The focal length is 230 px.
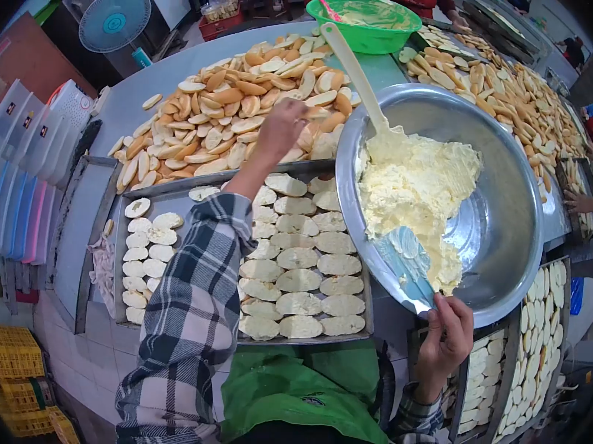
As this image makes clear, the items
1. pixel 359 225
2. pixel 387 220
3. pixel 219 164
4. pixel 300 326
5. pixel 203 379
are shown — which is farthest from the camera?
pixel 219 164

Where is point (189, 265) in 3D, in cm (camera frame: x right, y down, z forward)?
(-12.1, 4.9, 23.5)

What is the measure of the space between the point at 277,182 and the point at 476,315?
0.460 metres

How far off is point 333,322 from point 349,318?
31 mm

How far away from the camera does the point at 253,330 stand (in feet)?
1.349

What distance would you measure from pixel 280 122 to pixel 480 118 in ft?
1.526

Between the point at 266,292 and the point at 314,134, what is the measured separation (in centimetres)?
38.6

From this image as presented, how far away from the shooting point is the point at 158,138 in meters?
0.548

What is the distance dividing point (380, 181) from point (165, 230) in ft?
1.659

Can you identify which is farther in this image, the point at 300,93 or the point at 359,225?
the point at 300,93

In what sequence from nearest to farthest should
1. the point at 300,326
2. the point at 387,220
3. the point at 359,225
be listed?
the point at 359,225 → the point at 300,326 → the point at 387,220

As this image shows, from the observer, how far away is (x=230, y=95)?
51.4 cm

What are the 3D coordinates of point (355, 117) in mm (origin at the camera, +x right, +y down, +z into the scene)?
(108, -190, 374)

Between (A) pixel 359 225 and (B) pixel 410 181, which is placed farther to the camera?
(B) pixel 410 181

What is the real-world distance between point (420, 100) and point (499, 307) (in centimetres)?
42.5

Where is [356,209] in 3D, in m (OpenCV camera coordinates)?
(0.087, -0.018, 0.325)

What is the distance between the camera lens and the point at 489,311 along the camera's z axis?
0.243 m

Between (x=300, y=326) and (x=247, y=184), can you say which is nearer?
(x=247, y=184)

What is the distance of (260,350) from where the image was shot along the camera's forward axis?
0.462 metres

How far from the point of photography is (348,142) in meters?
0.359

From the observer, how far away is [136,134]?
601mm

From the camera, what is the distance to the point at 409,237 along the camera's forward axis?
213mm

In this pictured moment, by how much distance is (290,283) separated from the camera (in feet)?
1.431
